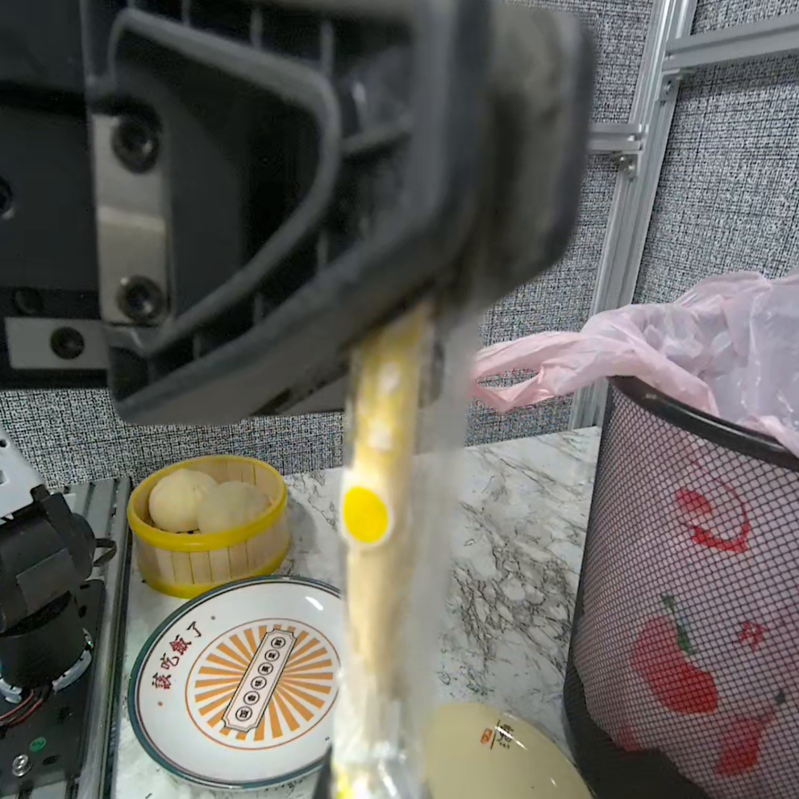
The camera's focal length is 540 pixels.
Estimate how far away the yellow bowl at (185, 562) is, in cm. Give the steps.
Real size ≈ 15.5 cm
Edges: (134, 545), (287, 498)
Apparent size = √((287 − 134)² + (545 − 498)²) = 160 px
Distance = focal length × real size / apparent size = 540 × 15.5 / 160 = 52.3 cm
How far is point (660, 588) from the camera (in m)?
0.28
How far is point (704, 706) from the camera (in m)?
0.29
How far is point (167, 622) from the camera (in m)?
0.48
